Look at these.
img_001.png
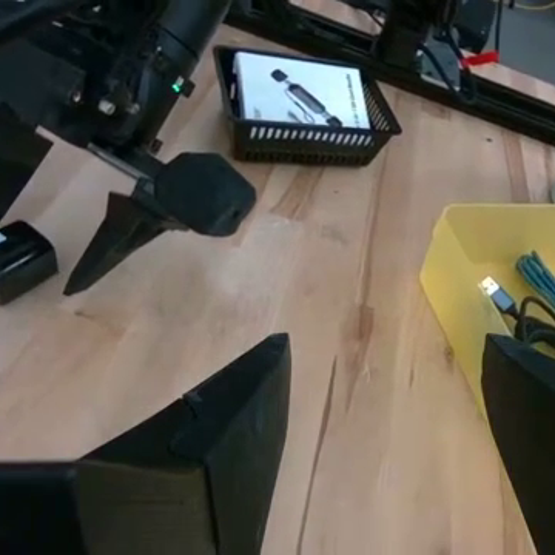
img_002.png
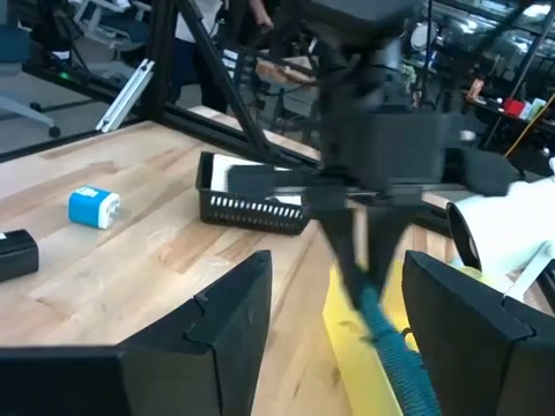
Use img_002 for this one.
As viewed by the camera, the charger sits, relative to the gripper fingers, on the left.
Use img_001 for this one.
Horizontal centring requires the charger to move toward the right.
